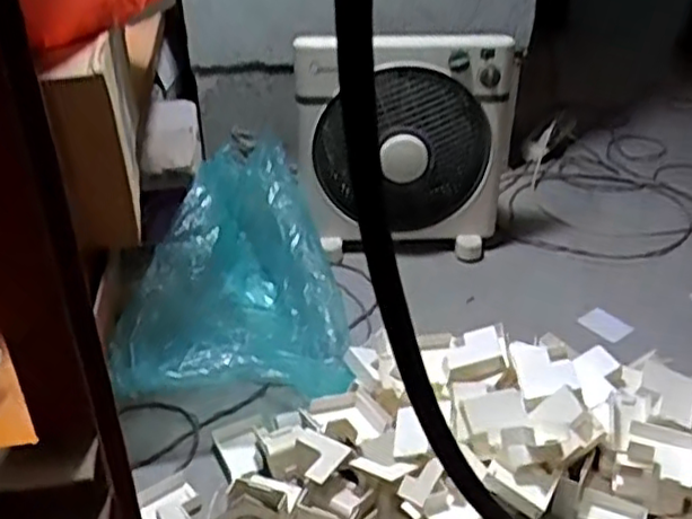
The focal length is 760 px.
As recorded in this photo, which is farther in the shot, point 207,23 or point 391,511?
point 207,23

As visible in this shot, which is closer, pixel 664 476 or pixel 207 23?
pixel 664 476

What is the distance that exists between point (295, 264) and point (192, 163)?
0.225m

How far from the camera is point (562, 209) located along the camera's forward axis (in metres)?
1.417

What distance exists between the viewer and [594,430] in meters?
0.853

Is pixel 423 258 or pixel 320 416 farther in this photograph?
pixel 423 258

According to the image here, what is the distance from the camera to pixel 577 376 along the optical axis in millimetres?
913

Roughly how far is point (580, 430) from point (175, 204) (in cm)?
65.4

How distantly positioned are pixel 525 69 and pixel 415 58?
0.474 meters

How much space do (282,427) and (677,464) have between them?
0.458m

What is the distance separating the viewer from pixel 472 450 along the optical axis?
86.3 centimetres

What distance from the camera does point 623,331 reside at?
114.4 cm

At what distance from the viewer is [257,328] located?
108.4 centimetres

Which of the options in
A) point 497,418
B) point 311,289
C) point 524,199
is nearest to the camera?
point 497,418

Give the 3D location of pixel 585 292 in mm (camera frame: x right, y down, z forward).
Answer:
(423, 59, 1328)

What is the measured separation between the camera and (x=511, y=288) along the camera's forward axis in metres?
1.355

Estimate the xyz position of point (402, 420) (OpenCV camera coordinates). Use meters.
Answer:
(0.065, 0.185, 0.869)

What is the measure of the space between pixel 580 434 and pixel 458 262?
0.493 metres

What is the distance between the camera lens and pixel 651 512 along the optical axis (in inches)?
32.62

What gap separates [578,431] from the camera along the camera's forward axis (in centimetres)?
85.7

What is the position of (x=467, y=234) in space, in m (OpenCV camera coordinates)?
(0.207, -0.043, 1.279)

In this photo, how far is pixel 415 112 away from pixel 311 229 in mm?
252

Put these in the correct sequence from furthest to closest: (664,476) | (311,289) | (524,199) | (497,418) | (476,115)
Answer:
(524,199), (476,115), (311,289), (497,418), (664,476)
